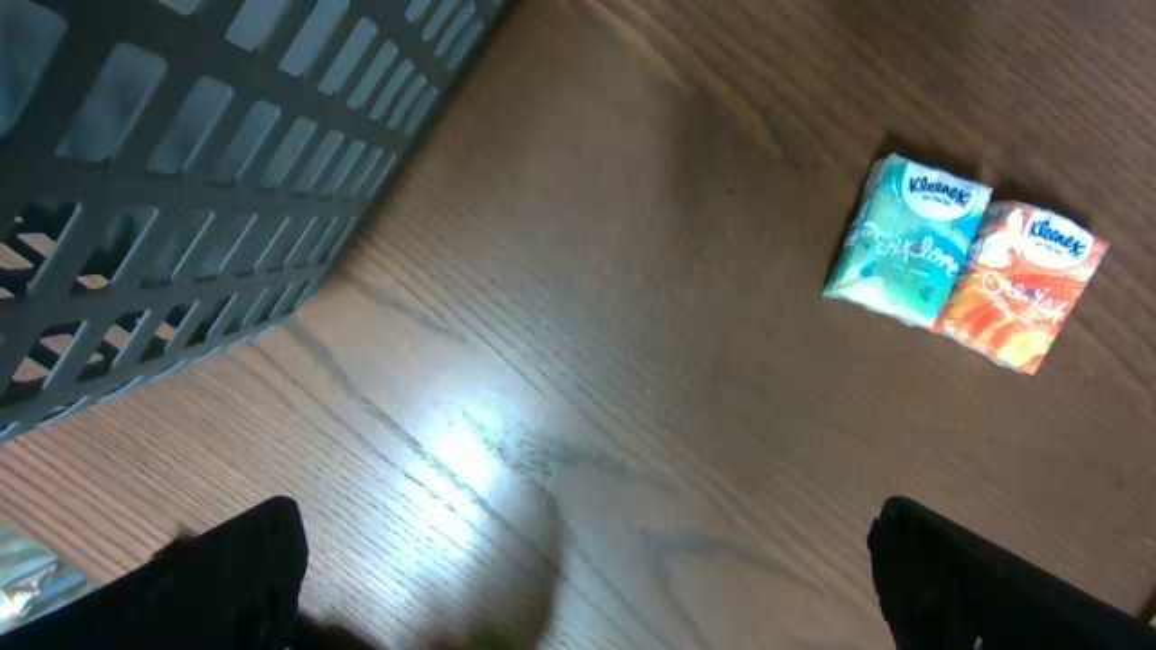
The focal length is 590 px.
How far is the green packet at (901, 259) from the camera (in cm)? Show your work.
Physical size ≈ 7.3 cm
Endpoints: (882, 312), (934, 168)
Size in the image = sqrt((934 - 882)^2 + (312 - 168)^2) = 153 px
Depth = focal length * physical size / size in the image = 590 * 7.3 / 153 = 28.2 cm
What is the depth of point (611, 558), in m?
0.339
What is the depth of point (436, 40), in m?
0.250
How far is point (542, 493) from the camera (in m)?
0.338
